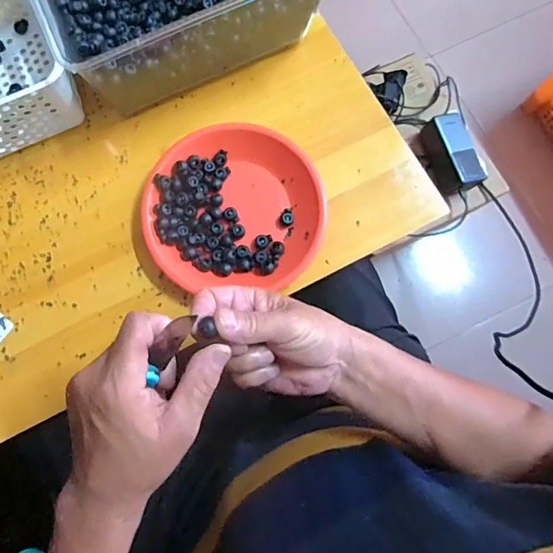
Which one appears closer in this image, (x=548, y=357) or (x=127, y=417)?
(x=127, y=417)

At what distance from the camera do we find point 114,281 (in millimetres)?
481

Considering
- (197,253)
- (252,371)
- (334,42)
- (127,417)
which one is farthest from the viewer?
(334,42)

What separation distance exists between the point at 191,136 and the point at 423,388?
33.5 centimetres

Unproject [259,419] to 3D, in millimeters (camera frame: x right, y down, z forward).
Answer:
(-22, 144, 494)

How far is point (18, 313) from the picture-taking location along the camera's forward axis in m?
0.470

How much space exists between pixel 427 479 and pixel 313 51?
0.458m

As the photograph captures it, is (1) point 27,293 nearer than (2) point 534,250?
Yes

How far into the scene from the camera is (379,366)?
38.1 cm

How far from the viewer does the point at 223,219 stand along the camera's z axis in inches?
18.93

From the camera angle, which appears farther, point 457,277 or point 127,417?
point 457,277

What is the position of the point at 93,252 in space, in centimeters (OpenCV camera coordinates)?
(-20.7, -2.9, 48.2)

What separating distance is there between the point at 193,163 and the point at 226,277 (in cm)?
13.4

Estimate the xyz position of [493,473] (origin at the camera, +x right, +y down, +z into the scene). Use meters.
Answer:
(0.162, 0.145, 0.385)

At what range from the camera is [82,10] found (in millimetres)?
432

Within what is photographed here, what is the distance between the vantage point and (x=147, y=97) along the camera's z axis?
1.500ft

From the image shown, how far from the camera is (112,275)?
0.482 meters

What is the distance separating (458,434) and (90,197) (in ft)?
1.402

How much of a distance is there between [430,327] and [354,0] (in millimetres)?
817

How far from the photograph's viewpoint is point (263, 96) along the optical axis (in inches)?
20.46

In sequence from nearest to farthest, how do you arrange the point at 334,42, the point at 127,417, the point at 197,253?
the point at 127,417 < the point at 197,253 < the point at 334,42

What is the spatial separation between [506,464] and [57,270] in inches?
17.77

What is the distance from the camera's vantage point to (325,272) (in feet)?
1.619
